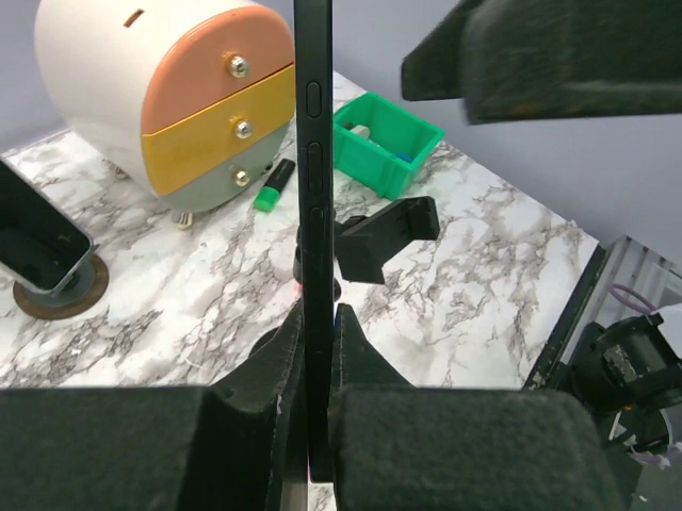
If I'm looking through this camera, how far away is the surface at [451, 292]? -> 0.569 m.
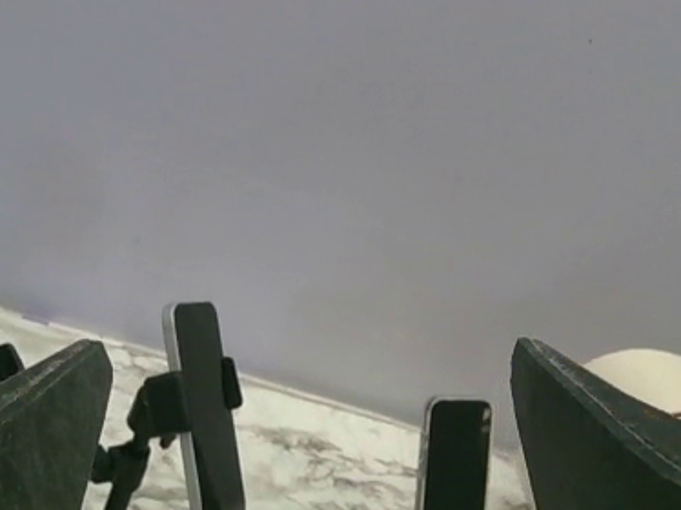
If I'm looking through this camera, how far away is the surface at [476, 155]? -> 0.748 m.
